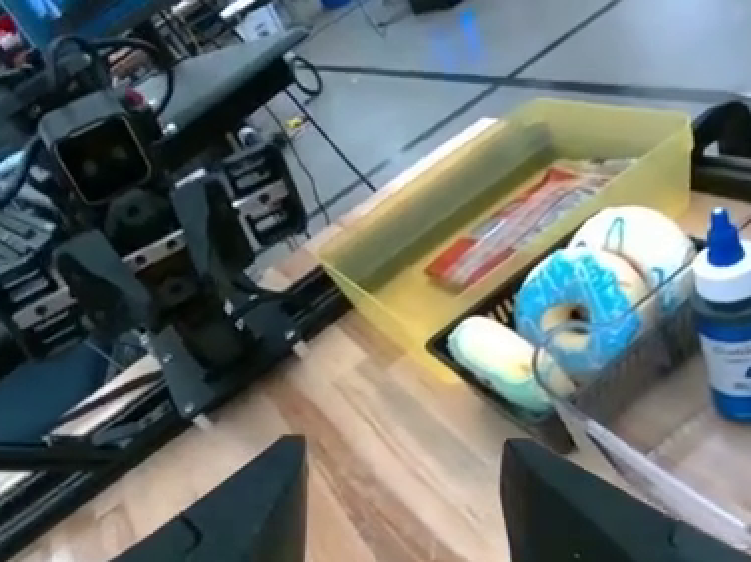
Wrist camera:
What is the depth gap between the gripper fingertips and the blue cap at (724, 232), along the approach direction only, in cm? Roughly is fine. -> 19 cm
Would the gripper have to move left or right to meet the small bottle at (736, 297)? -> right
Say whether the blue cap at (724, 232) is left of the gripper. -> no
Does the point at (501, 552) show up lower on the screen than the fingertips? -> yes
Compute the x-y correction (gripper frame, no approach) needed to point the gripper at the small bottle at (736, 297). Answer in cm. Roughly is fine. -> right 17 cm / down 2 cm
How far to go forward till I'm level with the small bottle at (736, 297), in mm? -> 187 mm
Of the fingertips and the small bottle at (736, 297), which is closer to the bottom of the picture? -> the fingertips
